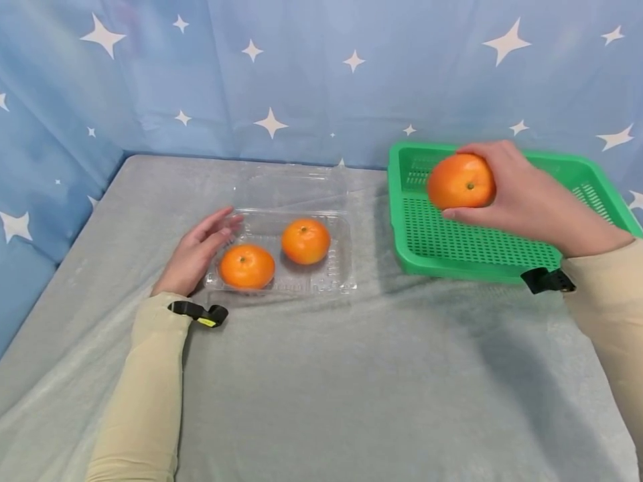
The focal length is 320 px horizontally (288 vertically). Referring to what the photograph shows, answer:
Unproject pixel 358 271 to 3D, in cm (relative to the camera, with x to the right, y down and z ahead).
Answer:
(5.9, 5.4, 50.7)

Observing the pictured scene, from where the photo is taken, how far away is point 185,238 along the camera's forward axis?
1.485 feet

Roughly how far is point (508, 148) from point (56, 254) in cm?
64.6

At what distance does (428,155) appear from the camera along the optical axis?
1.792 ft

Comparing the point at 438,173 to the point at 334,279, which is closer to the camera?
the point at 438,173

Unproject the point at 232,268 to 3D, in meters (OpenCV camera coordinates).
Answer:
(-0.122, 0.042, 0.428)

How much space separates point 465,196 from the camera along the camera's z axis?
0.341 m

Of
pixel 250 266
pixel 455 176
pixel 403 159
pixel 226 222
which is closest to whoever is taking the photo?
pixel 455 176

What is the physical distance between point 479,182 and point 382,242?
23.4 cm

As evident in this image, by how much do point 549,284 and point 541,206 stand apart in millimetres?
90

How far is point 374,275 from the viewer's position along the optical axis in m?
0.508

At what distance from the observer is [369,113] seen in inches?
21.72

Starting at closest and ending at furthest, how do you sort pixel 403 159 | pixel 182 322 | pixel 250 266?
1. pixel 182 322
2. pixel 250 266
3. pixel 403 159

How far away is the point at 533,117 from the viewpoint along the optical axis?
0.545 metres

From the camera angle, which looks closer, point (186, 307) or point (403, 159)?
point (186, 307)

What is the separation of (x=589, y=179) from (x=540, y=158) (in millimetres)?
81

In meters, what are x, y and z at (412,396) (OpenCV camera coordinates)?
(0.116, 0.221, 0.410)

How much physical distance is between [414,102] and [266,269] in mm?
391

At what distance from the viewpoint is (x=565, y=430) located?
40.1 centimetres

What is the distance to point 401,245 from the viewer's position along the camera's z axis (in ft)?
1.386

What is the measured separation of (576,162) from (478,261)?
0.934 feet

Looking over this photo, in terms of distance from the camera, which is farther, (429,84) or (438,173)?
(429,84)

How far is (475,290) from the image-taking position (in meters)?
0.504
